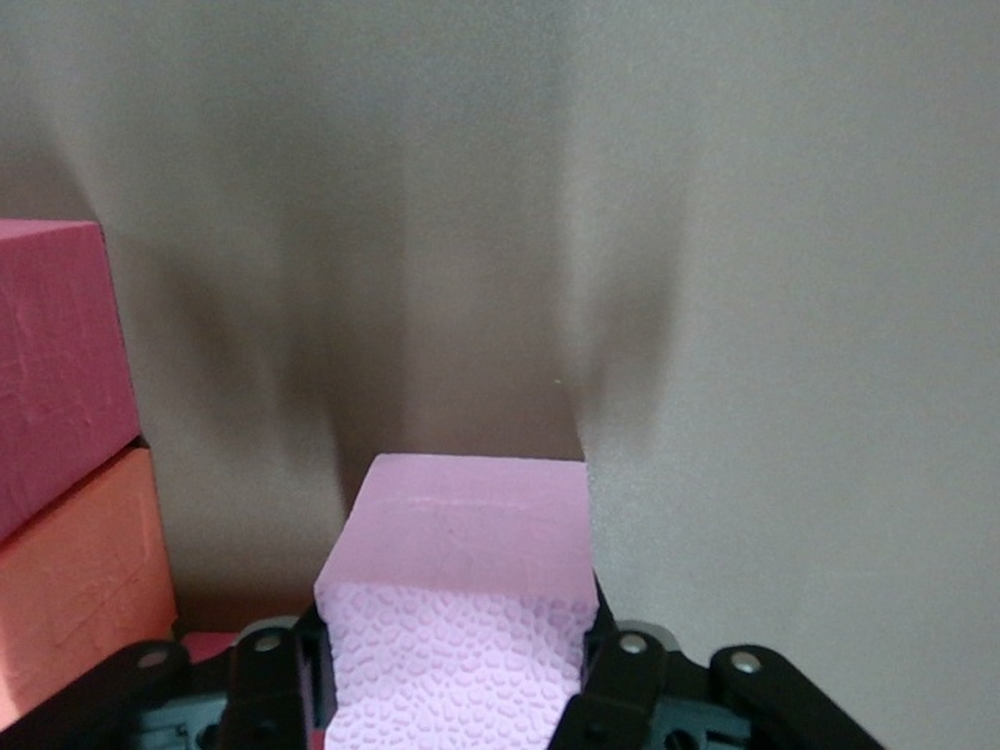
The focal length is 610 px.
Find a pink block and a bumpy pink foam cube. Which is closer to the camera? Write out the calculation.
Pink block: pixel (67, 402), depth ≈ 14.3 cm
Bumpy pink foam cube: pixel (457, 594), depth ≈ 11.6 cm
Depths: 11.6 < 14.3
Answer: bumpy pink foam cube
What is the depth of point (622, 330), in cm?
16.0
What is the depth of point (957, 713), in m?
0.205
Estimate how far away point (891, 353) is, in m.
0.161
